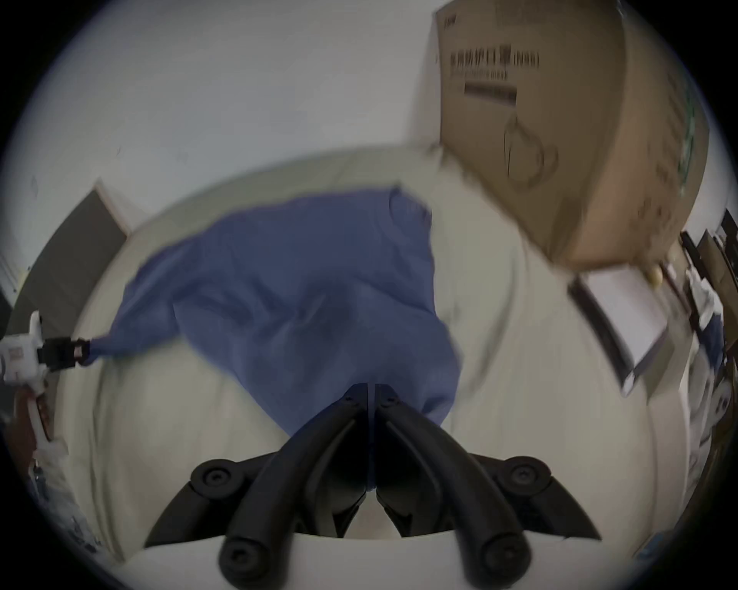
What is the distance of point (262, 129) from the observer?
0.514 metres

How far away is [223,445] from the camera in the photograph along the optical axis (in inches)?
5.32

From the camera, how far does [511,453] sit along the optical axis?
118 millimetres

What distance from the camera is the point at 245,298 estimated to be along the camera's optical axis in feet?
0.709

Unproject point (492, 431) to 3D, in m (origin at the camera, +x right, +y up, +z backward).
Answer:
(0.097, -0.106, -0.132)

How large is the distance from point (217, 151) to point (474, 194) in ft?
2.662

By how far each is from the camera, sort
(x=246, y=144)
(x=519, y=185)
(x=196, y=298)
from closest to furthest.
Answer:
(x=196, y=298) < (x=519, y=185) < (x=246, y=144)

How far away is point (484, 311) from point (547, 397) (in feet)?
0.349

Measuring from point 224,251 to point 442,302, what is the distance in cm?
28.2

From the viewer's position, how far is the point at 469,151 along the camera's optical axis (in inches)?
16.11

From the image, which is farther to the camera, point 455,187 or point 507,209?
point 455,187

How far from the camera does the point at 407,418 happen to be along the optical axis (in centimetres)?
7.3

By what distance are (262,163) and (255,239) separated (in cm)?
56.5

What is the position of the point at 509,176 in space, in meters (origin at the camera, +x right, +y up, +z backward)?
(0.246, 0.208, -0.295)

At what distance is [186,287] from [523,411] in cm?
40.1

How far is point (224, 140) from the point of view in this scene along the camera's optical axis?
50.7cm

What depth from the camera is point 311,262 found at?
0.227 metres

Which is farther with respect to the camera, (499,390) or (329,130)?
(329,130)

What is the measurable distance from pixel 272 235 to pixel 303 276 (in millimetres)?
82

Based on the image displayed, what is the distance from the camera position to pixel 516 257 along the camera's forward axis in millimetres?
242

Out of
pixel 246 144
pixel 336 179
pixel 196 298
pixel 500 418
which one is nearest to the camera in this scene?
pixel 500 418

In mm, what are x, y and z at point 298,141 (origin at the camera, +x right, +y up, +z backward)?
(-228, 500, -570)

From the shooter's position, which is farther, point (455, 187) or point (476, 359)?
point (455, 187)
